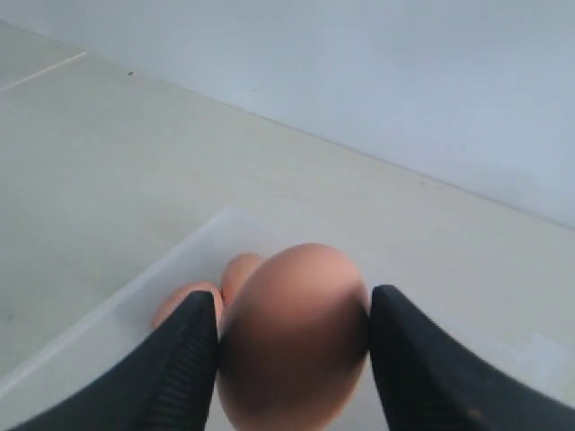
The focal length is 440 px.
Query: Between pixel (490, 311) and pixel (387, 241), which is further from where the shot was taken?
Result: Pixel (387, 241).
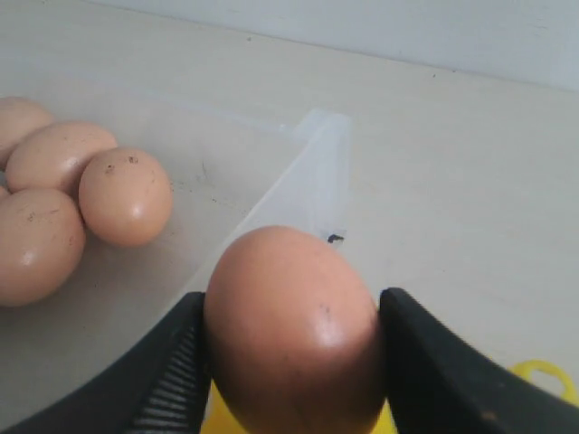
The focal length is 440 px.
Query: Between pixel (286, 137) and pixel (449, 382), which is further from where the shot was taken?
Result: Pixel (286, 137).
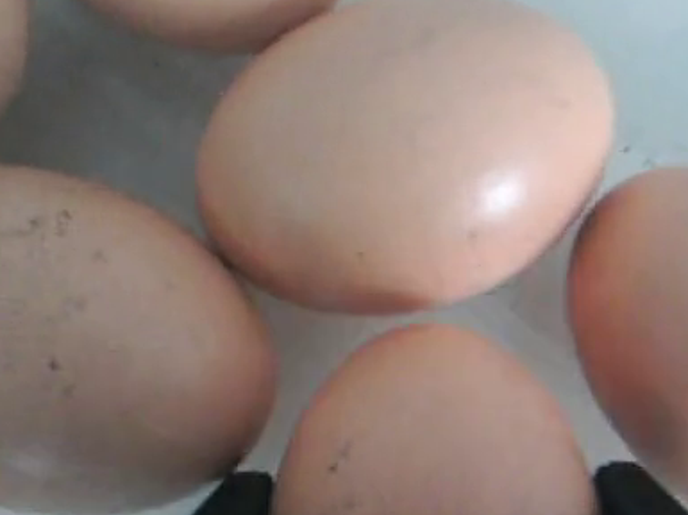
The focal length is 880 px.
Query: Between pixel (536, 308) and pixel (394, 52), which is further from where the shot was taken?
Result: Pixel (536, 308).
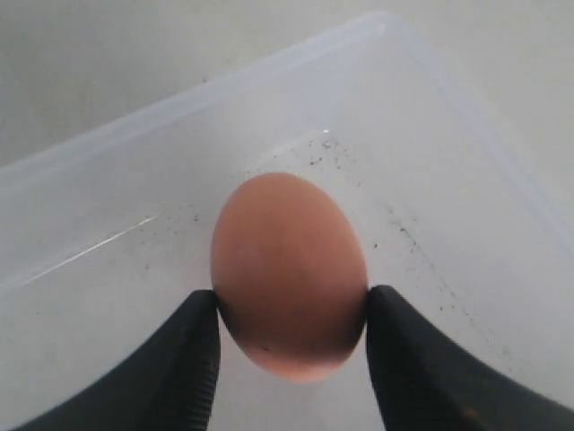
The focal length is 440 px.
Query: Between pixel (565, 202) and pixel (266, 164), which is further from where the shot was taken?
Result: Pixel (565, 202).
